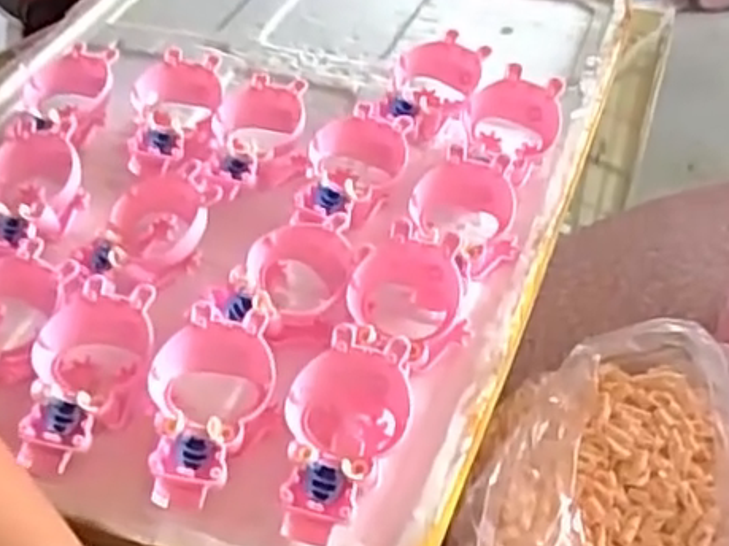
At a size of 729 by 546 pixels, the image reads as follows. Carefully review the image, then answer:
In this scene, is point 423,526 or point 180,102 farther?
point 180,102

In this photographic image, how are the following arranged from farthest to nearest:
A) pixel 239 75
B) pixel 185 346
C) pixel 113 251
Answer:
pixel 239 75 → pixel 113 251 → pixel 185 346

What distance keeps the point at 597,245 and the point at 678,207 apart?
0.271 feet

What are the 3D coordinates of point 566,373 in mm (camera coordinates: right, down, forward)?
(124, 62, 545)

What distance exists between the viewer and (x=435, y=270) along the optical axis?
487mm

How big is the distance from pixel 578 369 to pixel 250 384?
7.95 inches

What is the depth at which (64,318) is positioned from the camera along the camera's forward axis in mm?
491

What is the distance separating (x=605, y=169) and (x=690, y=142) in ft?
3.710

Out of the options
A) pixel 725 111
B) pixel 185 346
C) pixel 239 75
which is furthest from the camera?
pixel 725 111

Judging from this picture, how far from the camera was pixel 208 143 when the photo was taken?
604 millimetres

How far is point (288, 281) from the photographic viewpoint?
526 millimetres

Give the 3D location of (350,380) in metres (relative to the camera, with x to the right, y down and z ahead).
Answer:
(-0.007, 0.054, 0.453)

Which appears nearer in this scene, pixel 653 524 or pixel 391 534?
pixel 391 534

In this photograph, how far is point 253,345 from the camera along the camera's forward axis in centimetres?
46.5

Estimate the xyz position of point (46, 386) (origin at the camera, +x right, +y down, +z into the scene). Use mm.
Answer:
(-159, 57, 458)

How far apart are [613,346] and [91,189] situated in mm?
354

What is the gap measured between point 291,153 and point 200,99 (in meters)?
0.088

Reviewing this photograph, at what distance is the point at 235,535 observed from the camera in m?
0.419

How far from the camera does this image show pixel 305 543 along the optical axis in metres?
0.410

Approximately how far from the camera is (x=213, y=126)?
59.8 cm

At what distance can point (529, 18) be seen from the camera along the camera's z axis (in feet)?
2.377

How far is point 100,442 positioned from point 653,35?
1.797 ft

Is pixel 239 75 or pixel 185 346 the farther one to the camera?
pixel 239 75
